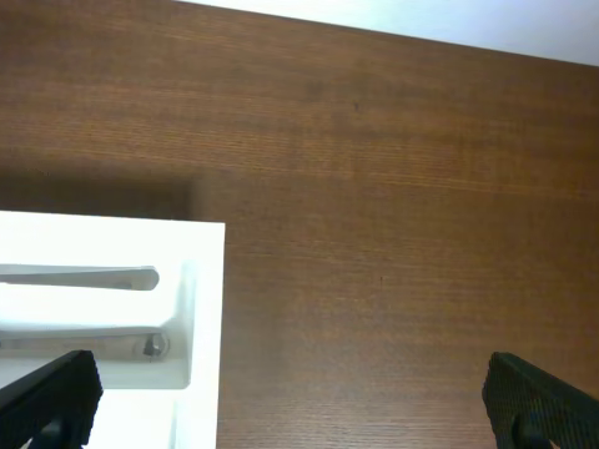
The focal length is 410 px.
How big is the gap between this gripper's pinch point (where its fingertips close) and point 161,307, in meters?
0.248

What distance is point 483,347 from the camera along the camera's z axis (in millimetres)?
366

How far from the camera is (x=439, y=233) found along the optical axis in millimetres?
374

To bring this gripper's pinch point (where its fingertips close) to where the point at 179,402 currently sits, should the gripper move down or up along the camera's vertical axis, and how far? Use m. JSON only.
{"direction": "down", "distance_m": 0.102}

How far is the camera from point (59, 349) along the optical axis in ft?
0.975

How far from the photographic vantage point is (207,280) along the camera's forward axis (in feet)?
0.924

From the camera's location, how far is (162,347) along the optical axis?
31.3 centimetres

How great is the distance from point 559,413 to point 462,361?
319 mm

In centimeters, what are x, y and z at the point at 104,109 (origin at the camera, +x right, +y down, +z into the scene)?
(-16.3, -9.6, 33.1)

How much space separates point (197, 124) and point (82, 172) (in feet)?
0.332

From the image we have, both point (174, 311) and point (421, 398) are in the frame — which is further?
point (421, 398)

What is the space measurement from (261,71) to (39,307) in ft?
0.873

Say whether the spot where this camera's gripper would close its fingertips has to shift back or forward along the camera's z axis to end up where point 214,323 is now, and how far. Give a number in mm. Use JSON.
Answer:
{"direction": "forward", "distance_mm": 185}

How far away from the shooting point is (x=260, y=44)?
36.5 centimetres

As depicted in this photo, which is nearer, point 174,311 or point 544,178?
point 174,311

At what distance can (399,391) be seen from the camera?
34.7 cm

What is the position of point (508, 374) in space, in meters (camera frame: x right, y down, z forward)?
(0.044, 0.032, 0.086)

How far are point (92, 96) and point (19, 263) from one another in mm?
146

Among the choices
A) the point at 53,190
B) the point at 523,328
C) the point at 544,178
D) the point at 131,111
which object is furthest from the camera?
the point at 544,178

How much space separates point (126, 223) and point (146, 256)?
49 millimetres

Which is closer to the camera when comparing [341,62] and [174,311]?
[174,311]

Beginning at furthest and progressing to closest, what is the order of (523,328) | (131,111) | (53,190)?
1. (523,328)
2. (131,111)
3. (53,190)

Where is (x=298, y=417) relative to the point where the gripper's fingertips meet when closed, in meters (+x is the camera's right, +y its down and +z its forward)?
(0.002, 0.122, 0.233)

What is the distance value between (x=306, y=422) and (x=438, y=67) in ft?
1.137

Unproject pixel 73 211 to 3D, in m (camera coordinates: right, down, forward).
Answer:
(-0.181, -0.010, 0.316)

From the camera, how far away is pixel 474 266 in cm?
37.6

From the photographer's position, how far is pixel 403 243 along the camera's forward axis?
0.366 meters
